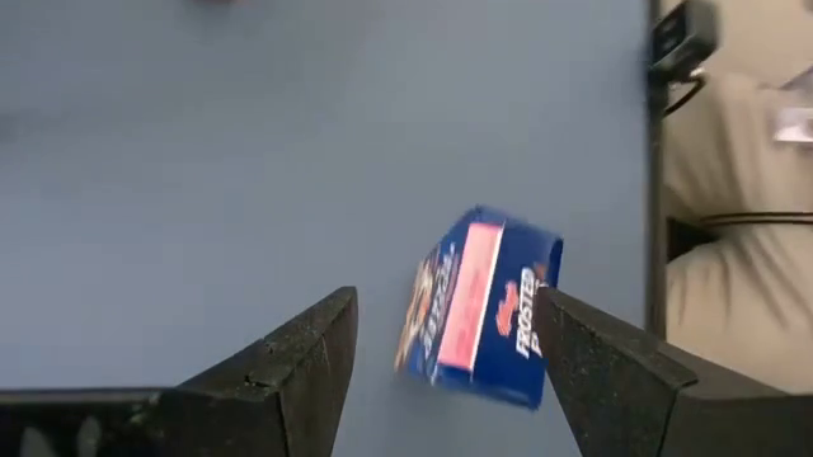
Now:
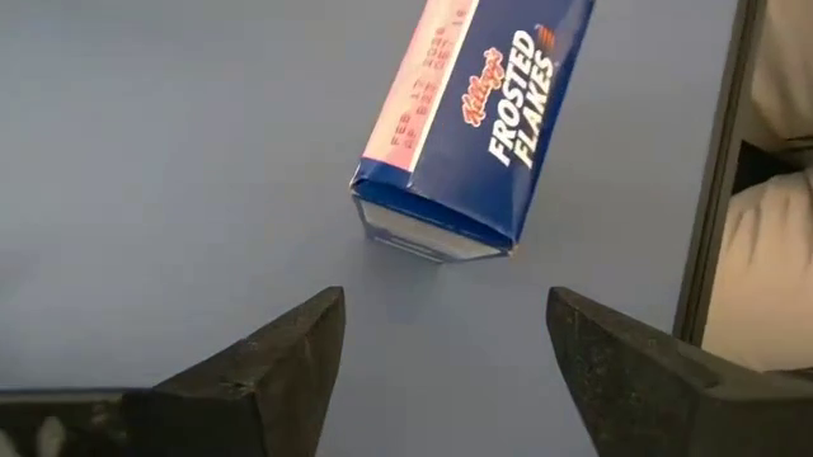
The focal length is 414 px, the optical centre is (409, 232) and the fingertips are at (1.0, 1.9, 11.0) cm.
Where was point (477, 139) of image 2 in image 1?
[508, 346]
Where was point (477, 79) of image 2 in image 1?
[503, 304]
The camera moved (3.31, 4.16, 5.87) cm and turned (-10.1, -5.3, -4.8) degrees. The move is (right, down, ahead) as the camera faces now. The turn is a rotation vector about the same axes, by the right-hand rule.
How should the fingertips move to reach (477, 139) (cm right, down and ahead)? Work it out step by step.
Match in image 1: (508, 346)
Lens distortion: small
Without the rotation = (508, 346) rotated by (10.1, 5.3, 4.8) degrees = (539, 282)
Disparity in y = 282 - 139 = 143 px
Pixels from centre = 282 - 232 = 50 px
Depth = (focal length * move down - pixels from centre * move ahead) / disparity = (414 * 4.16 - 50 * 5.87) / 143 = (1722.24 - 293.5) / 143 = 1428.74 / 143 = 10.0 cm
Right of the camera = (x - centre x) * depth / focal length = (477 - 409) * 10.0 / 414 = 1.6 cm
Down from the camera = (y - centre y) * depth / focal length = (139 - 232) * 10.0 / 414 = -2.2 cm
Offset = (right, down, depth) - fingertips = (1.6, -2.2, 10.0) - (1.0, 1.9, 11.0) = (0.6, -4.1, -1.0) cm
Between the fingers? no
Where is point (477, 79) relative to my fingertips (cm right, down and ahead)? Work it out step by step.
Match in image 1: (503, 304)
Lens distortion: small
Without the rotation = (503, 304) rotated by (10.1, 5.3, 4.8) degrees = (539, 240)
Disparity in y = 240 - 79 = 161 px
Pixels from centre = 240 - 232 = 8 px
Depth = (focal length * move down - pixels from centre * move ahead) / disparity = (414 * 4.16 - 8 * 5.87) / 161 = (1722.24 - 46.96) / 161 = 1675.28 / 161 = 10.4 cm
Right of the camera = (x - centre x) * depth / focal length = (477 - 409) * 10.4 / 414 = 1.7 cm
Down from the camera = (y - centre y) * depth / focal length = (79 - 232) * 10.4 / 414 = -3.8 cm
Offset = (right, down, depth) - fingertips = (1.7, -3.8, 10.4) - (1.0, 1.9, 11.0) = (0.7, -5.7, -0.6) cm
Between the fingers? no
